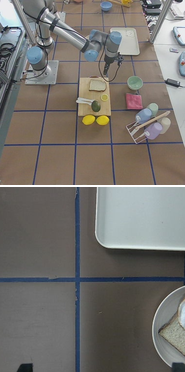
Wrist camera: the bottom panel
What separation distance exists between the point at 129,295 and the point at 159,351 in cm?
13.5

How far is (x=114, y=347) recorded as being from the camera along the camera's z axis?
0.514 metres

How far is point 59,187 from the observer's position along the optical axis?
1.633ft

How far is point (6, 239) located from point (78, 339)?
27.6 cm

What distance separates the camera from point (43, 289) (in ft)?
1.650

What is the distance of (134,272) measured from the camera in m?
0.510

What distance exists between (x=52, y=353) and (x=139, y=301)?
0.230 metres

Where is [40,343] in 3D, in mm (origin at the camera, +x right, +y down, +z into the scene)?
(-117, 146, 506)

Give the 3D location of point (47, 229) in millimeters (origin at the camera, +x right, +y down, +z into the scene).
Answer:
(-99, -109, 499)

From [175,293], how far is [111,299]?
13.7 cm

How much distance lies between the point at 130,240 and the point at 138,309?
0.153m

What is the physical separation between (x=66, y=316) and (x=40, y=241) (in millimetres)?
177

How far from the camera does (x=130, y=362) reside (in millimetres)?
516

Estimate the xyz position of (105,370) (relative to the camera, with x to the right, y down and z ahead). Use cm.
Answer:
(3.0, 20.8, 51.4)

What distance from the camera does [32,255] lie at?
500mm

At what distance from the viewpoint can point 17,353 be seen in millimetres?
505

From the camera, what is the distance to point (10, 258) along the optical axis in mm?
498

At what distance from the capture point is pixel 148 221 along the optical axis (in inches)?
19.93
